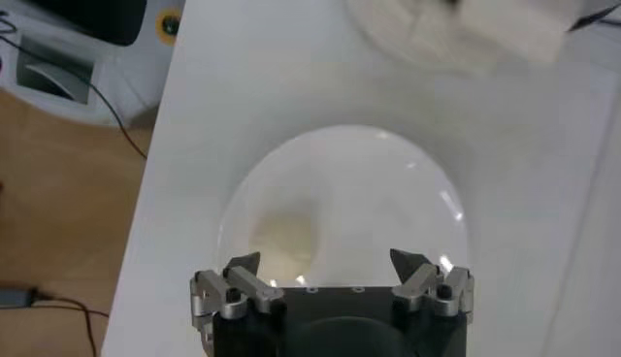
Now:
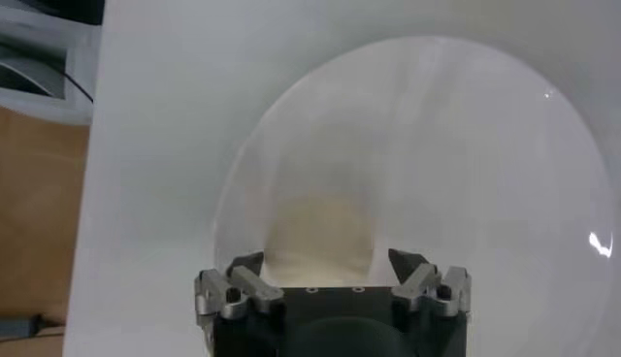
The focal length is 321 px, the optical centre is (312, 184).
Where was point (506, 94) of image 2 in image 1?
[408, 164]
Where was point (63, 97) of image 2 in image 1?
[86, 102]
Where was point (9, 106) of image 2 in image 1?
[37, 104]
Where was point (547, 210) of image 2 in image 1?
[432, 238]
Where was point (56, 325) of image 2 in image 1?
[50, 299]
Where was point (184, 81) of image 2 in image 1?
[209, 137]
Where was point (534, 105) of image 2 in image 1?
[425, 172]
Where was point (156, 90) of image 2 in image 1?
[191, 141]
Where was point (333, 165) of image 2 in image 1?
[297, 197]
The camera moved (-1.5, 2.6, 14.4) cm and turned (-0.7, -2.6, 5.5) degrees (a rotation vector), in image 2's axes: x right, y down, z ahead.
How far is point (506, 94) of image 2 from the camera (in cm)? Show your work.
Same point in image 1: (408, 164)
Lens distortion: small
With the camera's turn undone = (408, 164) rotated by (0.7, 2.6, -5.5) degrees = (422, 150)
Parallax in x = 422 - 506 = -84 px
Pixels from centre = 422 - 312 = 110 px
Depth = (focal length * move right - pixels from centre * move ahead) / parallax = (321 * (-1.5) - 110 * 14.4) / (-84) = (-481.5 - 1584) / (-84) = -2065.5 / (-84) = 24.6 cm
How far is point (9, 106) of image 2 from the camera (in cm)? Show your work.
Same point in image 1: (37, 104)
Lens distortion: small
With the camera's turn undone = (37, 104) rotated by (0.7, 2.6, -5.5) degrees = (54, 128)
Parallax in x = 54 - 9 = 45 px
Pixels from centre = 54 - 312 = -258 px
Depth = (focal length * move right - pixels from centre * move ahead) / parallax = (321 * (-1.5) - (-258) * 14.4) / 45 = (-481.5 - (-3715.2)) / 45 = 3233.7 / 45 = 71.9 cm
